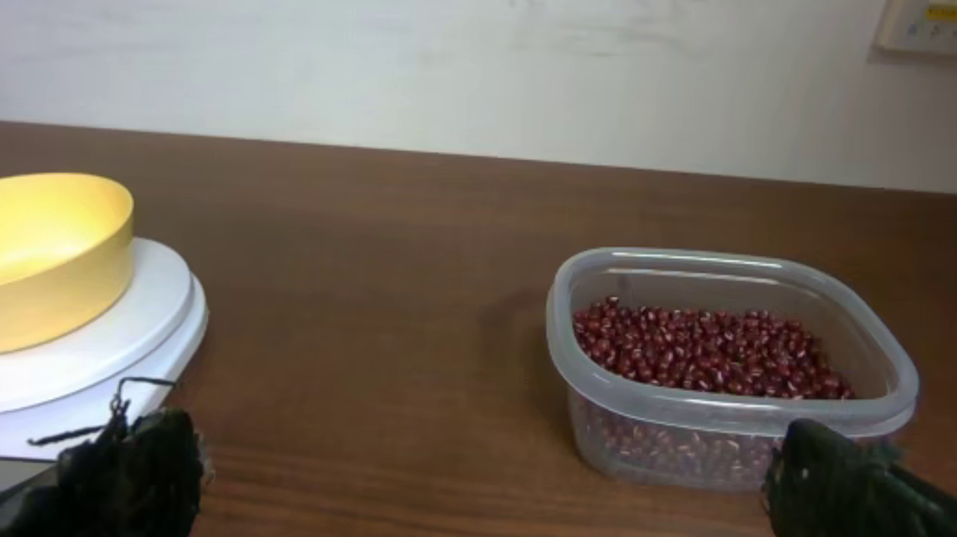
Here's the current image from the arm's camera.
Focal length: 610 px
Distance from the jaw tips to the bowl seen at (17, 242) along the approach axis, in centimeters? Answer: About 24.0 centimeters, forward only.
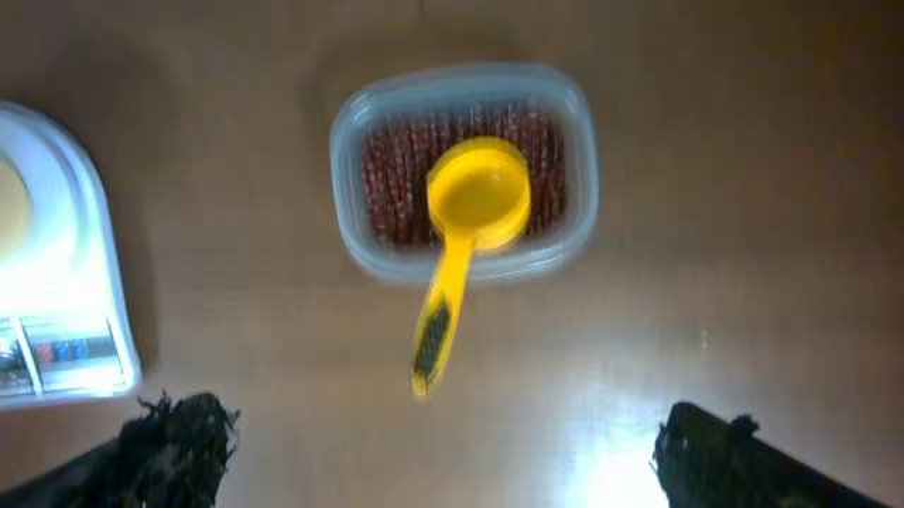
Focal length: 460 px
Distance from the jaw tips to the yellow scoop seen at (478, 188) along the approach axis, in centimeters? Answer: About 21.8 centimeters, forward only.
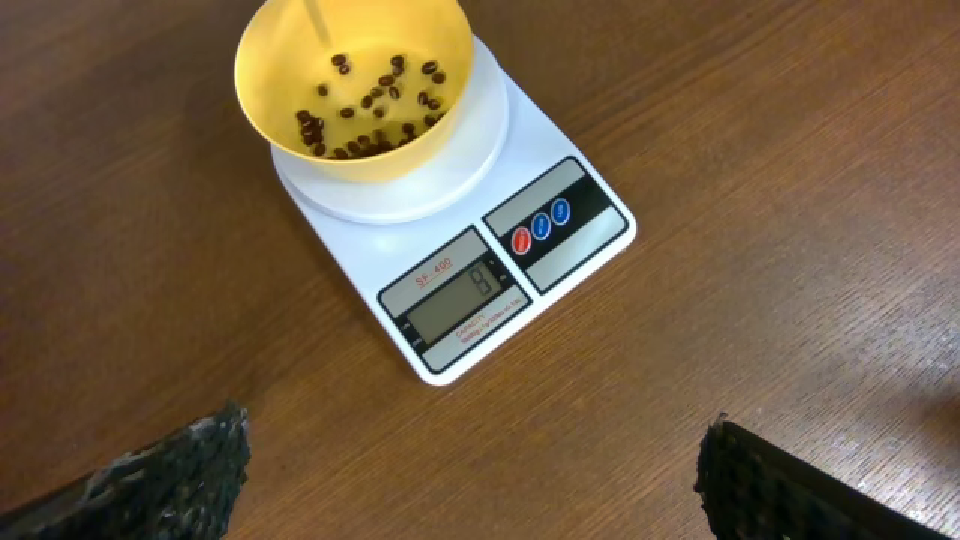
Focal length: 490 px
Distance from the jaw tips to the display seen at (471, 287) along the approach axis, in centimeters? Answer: About 17.0 centimeters, forward only.
